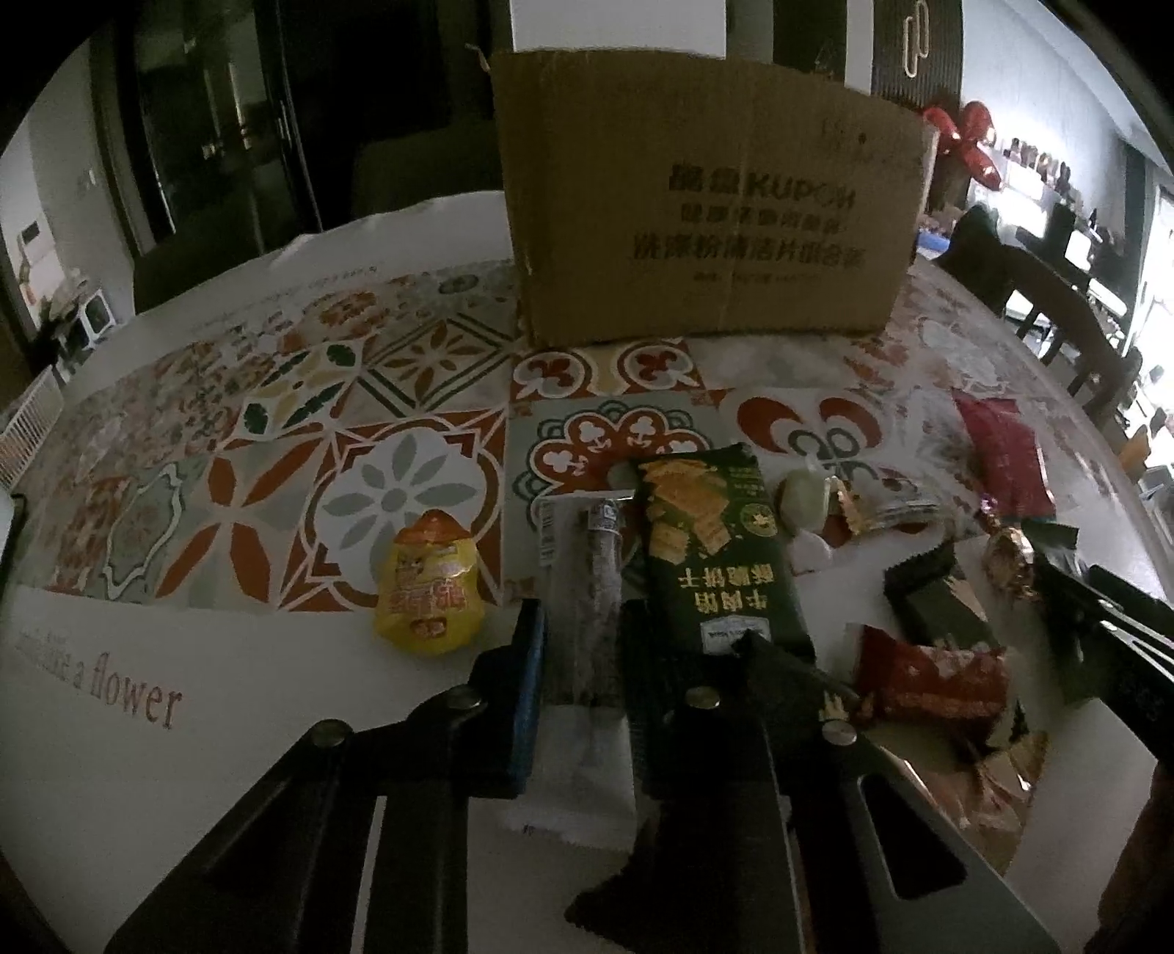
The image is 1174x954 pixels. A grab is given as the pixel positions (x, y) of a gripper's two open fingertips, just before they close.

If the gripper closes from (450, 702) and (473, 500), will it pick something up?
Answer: Yes

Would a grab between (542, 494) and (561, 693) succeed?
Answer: No

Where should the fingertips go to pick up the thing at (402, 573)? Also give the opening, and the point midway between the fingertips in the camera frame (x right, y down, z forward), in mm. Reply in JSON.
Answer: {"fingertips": [[363, 587], [524, 591]], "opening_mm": 55, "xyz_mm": [-45, 29, 135]}

